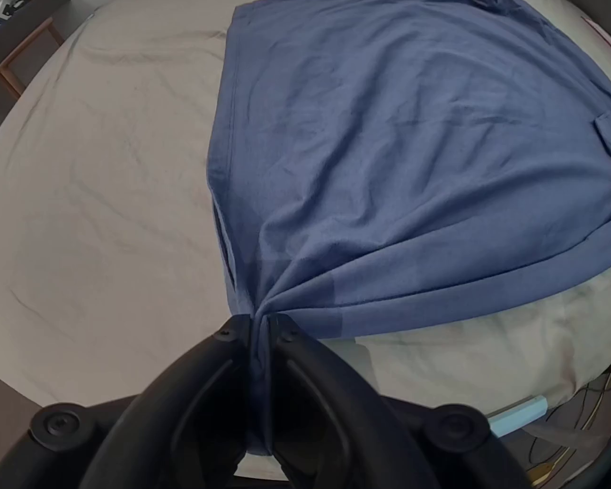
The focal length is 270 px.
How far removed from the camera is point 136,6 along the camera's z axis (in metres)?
0.448

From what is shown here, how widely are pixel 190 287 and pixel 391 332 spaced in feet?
0.434

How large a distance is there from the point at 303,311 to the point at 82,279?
0.194 meters

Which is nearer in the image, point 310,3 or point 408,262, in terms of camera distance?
point 408,262

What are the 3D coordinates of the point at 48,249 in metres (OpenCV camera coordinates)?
(-0.261, 0.018, 0.191)

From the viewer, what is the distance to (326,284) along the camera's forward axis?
14.7 centimetres

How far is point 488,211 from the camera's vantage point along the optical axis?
0.539ft

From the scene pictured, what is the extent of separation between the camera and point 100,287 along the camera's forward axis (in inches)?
6.93

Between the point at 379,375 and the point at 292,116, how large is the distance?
0.210 meters

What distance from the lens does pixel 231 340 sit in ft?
0.293

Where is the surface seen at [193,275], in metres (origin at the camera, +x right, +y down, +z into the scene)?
(-0.077, 0.024, 0.176)

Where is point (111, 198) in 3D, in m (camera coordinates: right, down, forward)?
(-0.181, -0.039, 0.205)

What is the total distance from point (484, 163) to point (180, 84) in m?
0.331

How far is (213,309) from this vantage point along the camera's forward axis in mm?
168

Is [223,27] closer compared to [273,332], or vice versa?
[273,332]

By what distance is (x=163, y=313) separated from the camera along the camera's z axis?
0.551 feet

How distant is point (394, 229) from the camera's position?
0.161m

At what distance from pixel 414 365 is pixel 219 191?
181 millimetres

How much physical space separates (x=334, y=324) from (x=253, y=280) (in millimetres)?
57

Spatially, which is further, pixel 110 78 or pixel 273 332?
pixel 110 78

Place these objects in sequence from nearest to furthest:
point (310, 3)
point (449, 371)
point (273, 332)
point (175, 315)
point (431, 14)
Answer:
1. point (273, 332)
2. point (449, 371)
3. point (175, 315)
4. point (431, 14)
5. point (310, 3)

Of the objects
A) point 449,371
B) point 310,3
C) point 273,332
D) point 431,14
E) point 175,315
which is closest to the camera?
point 273,332

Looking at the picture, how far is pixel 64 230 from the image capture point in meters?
0.197
